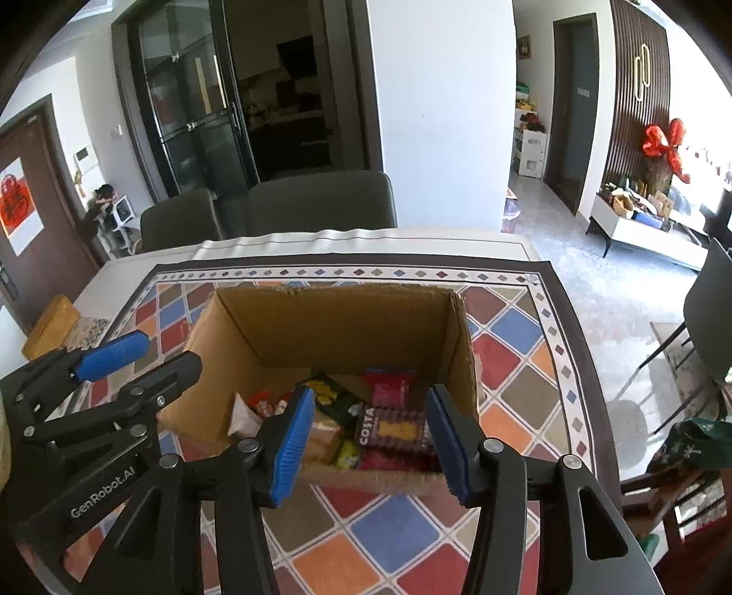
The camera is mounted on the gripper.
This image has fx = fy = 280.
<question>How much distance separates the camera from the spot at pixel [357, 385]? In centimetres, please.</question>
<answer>33.0 centimetres</answer>
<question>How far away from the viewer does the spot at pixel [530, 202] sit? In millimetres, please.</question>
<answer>2218 millimetres</answer>
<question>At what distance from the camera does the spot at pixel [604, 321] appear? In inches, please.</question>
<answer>48.0 inches</answer>
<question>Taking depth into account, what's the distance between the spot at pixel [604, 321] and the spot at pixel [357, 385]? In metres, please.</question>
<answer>1.636 metres</answer>
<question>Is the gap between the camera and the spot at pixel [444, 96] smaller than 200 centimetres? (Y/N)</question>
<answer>Y</answer>
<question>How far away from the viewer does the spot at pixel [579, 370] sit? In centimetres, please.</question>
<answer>30.6 centimetres</answer>
